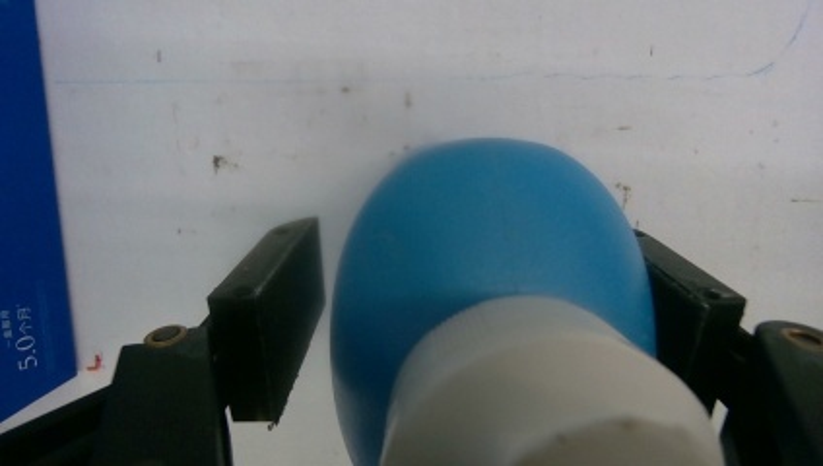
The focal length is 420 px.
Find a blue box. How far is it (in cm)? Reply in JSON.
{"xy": [37, 362], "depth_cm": 20.8}
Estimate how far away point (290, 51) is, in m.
0.208
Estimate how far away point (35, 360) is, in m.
0.208
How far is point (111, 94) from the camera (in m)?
0.211
